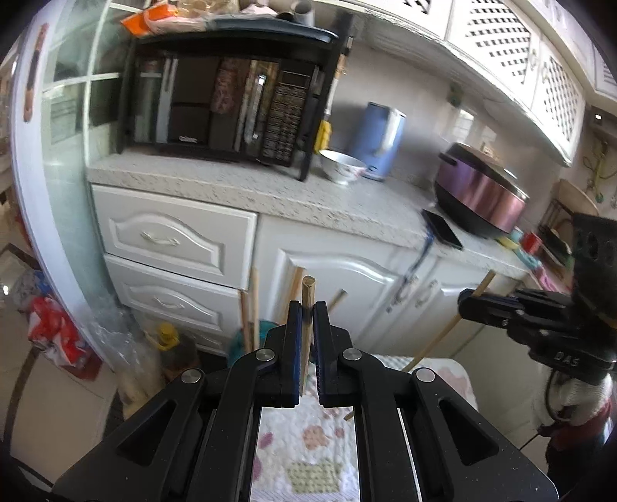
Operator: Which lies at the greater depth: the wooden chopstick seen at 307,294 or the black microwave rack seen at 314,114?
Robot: black microwave rack
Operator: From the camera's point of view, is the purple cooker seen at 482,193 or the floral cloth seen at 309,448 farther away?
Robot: purple cooker
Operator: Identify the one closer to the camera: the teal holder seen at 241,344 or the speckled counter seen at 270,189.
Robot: teal holder
